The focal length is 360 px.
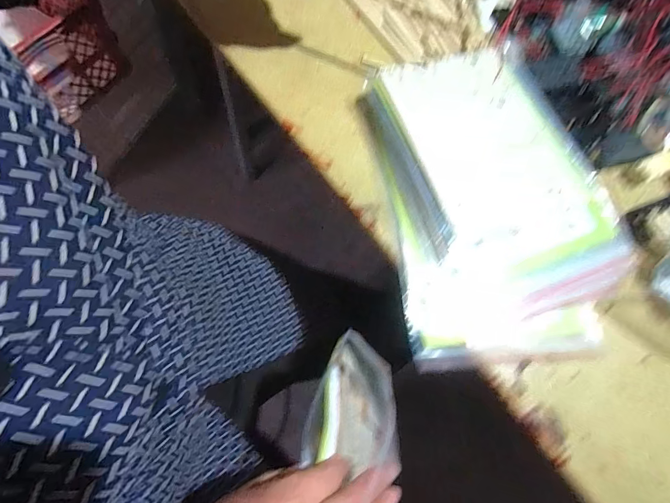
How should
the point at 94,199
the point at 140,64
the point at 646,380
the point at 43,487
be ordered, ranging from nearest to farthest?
the point at 43,487, the point at 94,199, the point at 646,380, the point at 140,64

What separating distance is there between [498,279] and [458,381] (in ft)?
3.67

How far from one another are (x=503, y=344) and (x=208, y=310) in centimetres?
27.6

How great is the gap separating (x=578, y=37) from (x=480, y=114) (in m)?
0.15

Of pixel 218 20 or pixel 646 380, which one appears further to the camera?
pixel 218 20

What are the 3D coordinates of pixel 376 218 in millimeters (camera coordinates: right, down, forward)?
(36, -29, 318)

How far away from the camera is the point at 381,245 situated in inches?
12.43

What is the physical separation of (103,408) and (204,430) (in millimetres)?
209

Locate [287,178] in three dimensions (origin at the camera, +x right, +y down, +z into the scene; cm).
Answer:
(-15.2, -23.3, 116.9)

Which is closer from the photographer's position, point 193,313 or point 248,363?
point 193,313

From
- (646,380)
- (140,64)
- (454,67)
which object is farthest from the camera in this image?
(140,64)

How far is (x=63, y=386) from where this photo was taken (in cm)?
15.6

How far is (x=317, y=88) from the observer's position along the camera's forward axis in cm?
36.2

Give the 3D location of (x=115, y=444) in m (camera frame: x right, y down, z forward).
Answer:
(-0.102, 0.089, 0.169)

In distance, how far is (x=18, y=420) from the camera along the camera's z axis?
0.482ft

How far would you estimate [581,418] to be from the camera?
0.28m

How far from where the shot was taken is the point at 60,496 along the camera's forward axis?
0.483 ft

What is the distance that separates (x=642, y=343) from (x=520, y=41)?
0.31 meters

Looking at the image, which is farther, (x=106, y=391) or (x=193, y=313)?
(x=193, y=313)

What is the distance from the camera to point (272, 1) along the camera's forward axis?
1.312ft

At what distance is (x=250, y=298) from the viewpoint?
0.43 meters

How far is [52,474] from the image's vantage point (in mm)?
147

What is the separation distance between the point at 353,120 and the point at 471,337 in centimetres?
22.6
